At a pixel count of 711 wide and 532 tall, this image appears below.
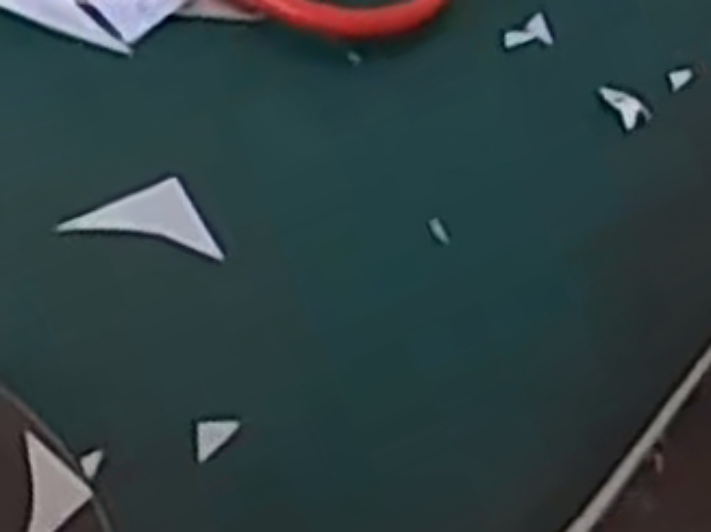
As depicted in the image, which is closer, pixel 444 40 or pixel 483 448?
pixel 483 448

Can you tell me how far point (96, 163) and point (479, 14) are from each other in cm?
13.5

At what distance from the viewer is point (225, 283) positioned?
453 millimetres

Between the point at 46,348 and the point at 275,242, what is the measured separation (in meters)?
0.076

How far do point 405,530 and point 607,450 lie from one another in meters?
0.063

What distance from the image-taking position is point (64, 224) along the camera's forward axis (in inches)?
18.01

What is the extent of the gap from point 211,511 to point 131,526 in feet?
0.080

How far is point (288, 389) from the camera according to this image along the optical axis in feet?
1.485

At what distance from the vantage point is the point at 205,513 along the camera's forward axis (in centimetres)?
45.5

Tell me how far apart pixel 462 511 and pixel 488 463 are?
0.016 metres

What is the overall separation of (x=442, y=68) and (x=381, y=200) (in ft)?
0.202

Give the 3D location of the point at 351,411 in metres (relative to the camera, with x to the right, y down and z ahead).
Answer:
(-0.001, 0.042, 0.449)

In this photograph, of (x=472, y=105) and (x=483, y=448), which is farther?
(x=472, y=105)

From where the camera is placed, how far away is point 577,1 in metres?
0.504

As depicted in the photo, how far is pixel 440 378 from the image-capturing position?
44.3 centimetres

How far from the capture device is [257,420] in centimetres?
45.4

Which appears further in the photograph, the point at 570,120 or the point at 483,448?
the point at 570,120

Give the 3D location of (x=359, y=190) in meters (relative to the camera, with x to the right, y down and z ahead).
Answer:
(0.001, -0.022, 0.450)

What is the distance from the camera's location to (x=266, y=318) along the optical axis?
453 millimetres

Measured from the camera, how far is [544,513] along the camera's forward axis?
43.2cm

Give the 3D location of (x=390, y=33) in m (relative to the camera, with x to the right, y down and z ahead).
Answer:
(0.011, -0.075, 0.495)
